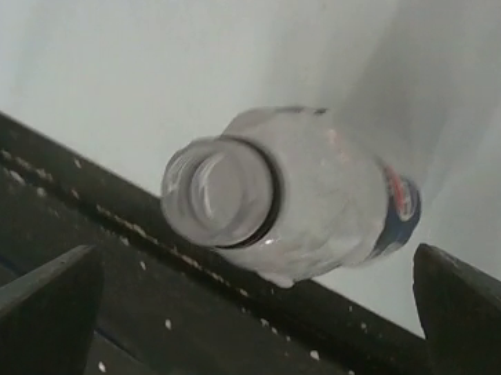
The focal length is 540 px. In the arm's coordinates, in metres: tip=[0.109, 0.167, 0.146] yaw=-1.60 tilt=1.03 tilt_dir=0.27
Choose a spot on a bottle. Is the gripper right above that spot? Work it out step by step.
Bottle: pixel (283, 195)
Spot straight below the gripper: (255, 260)
Gap right in the picture ≈ 0.009 m
Gap up in the picture ≈ 0.017 m
Picture right, in the arm's axes = (cos(yaw), sin(yaw)) = (cos(-1.60), sin(-1.60)) = (-0.029, -1.000)
Picture up, in the arm's axes = (-sin(yaw), cos(yaw)) = (1.000, -0.029)
Move = gap right · picture right + gap up · picture up = 0.009 · (-0.029, -1.000) + 0.017 · (1.000, -0.029) = (0.017, -0.009) m
New position = tip + move = (0.109, 0.167) + (0.017, -0.009) = (0.126, 0.158) m
Distance to move = √(0.017² + (-0.009)²) = 0.019 m
Lined up (within 0.02 m)? 0.019 < 0.02, so yes
